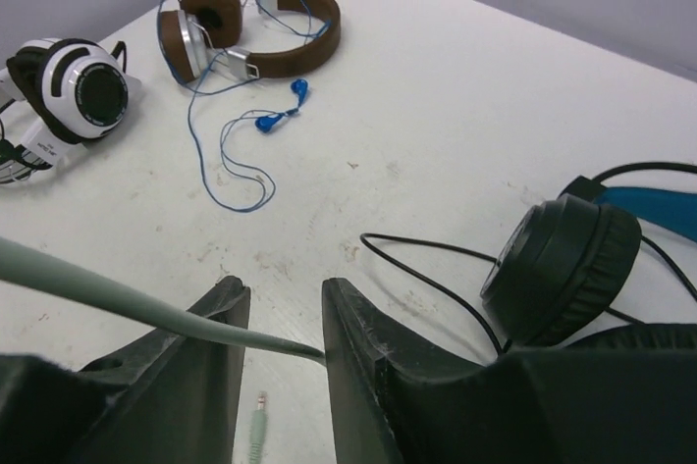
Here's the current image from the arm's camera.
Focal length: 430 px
how far ahead of the gripper tips is the blue headband seen at (666,210) along its axis
(Unit: millimetres) Digits only. -> 127
Range to the green plug seen at (259,429) in millimetres? Digits only. -> 305
In the photo, does the green plug seen at (259,429) appear to the left of the hand? (yes/no) -> yes
